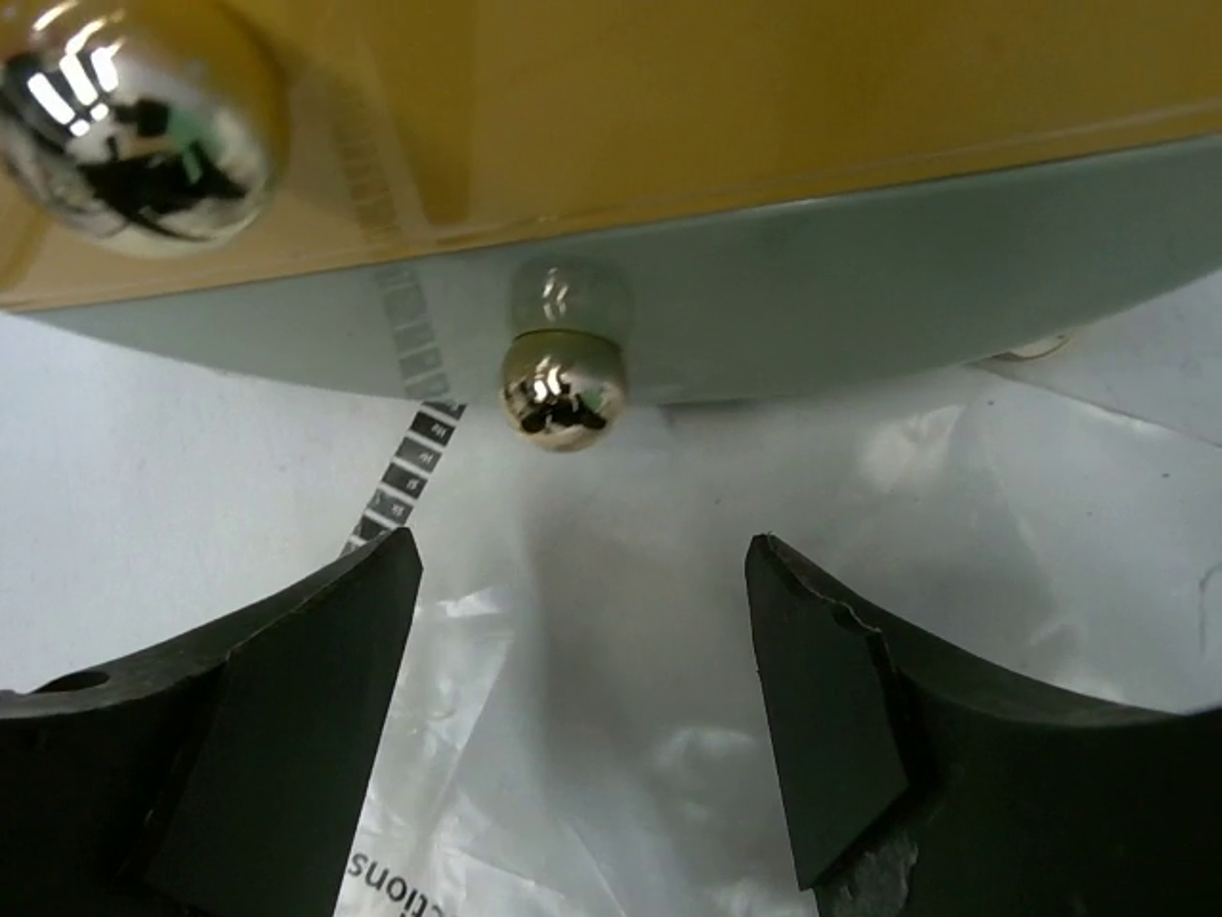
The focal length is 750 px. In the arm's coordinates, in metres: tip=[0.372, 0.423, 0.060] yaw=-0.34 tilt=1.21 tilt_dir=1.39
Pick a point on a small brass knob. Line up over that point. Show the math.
Small brass knob: at (562, 377)
Spot straight below the gripper: (636, 576)
Error right in the picture ≈ 0.015 m, after correcting for the viewing angle (in raw pixels, the point is left of the landing spot)
Error up in the picture ≈ 0.019 m
Picture right, in the arm's axes = (cos(yaw), sin(yaw)) = (cos(-0.34), sin(-0.34)) = (0.943, -0.333)
Picture up, in the arm's axes = (-sin(yaw), cos(yaw)) = (0.333, 0.943)
Move = error right × picture right + error up × picture up = 0.015 × (0.943, -0.333) + 0.019 × (0.333, 0.943) = (0.020, 0.013) m
Target = tip + move = (0.372, 0.423) + (0.020, 0.013) = (0.392, 0.436) m
Distance to move = √(0.020² + 0.013²) = 0.024 m
Already lined up (within 0.02 m)? 0.024 ≥ 0.02, so no
